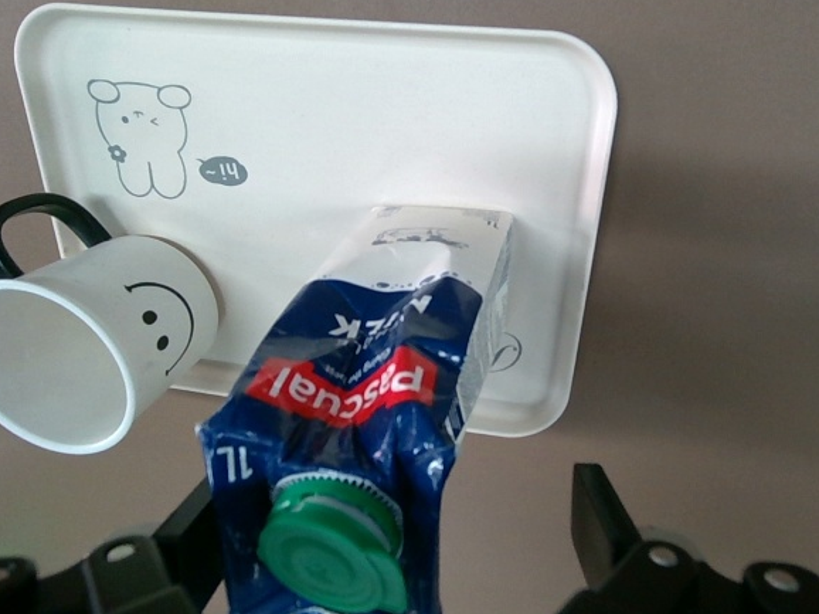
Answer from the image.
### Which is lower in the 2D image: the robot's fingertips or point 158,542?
point 158,542

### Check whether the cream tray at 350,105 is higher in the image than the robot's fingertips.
yes

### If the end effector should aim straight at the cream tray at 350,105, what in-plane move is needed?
left by 3.9 centimeters, then up by 13.2 centimeters

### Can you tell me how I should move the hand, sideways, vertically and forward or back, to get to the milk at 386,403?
left by 0.5 centimeters, then up by 3.5 centimeters, then back by 3.4 centimeters

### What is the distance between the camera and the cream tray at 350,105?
27.6 centimeters

